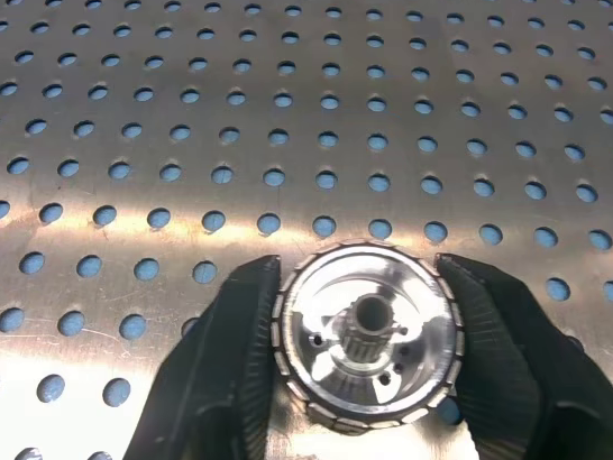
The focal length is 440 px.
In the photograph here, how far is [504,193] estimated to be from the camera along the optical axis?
0.468 feet

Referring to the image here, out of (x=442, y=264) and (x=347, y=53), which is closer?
(x=442, y=264)

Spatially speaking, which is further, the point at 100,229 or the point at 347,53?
the point at 347,53

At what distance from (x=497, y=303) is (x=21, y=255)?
127 mm

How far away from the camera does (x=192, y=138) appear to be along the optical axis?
0.15m

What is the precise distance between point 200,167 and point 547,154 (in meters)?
0.12

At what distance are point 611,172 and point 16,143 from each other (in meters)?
0.20

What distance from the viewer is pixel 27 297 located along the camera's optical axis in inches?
4.80

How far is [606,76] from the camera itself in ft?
0.56

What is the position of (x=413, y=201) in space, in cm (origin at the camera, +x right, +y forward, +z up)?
(3.4, 14.0, 0.9)

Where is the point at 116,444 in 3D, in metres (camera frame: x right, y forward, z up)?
(-0.045, 0.105, -0.051)

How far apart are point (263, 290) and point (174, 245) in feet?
0.17

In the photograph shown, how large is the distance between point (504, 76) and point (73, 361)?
17.8 centimetres

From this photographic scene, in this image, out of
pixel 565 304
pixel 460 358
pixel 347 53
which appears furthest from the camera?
pixel 347 53

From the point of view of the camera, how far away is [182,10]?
185 millimetres

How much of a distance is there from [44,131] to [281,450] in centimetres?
12.9

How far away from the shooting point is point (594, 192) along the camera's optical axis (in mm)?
145

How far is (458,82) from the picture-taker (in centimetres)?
16.6

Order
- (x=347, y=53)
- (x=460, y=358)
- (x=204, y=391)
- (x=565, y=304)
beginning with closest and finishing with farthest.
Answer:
(x=204, y=391) < (x=460, y=358) < (x=565, y=304) < (x=347, y=53)

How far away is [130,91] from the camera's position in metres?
0.16

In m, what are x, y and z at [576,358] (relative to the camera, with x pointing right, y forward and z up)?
(0.040, 0.066, -0.019)

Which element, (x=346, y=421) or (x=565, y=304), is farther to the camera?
(x=565, y=304)

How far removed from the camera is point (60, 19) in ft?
0.58
